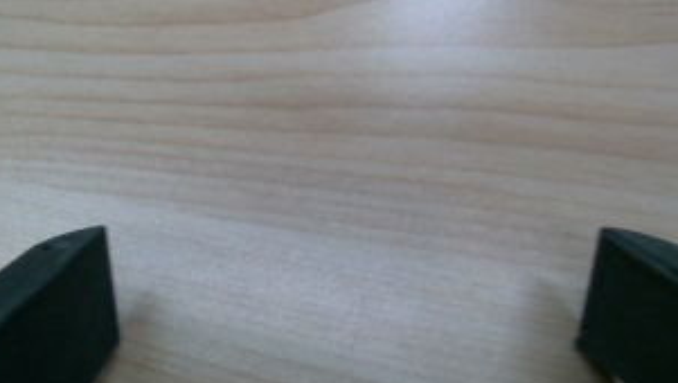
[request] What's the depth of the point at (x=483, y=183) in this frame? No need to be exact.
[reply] 5 inches
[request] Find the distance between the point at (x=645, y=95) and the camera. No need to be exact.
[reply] 5 inches
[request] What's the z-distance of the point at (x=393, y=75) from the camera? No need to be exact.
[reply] 5 inches
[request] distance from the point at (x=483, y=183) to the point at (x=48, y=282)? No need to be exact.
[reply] 4 inches
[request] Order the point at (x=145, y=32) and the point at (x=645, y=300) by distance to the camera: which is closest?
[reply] The point at (x=645, y=300)
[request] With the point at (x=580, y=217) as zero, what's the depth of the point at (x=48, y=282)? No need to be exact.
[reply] -2 inches
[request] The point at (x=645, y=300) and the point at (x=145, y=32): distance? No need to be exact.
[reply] 5 inches
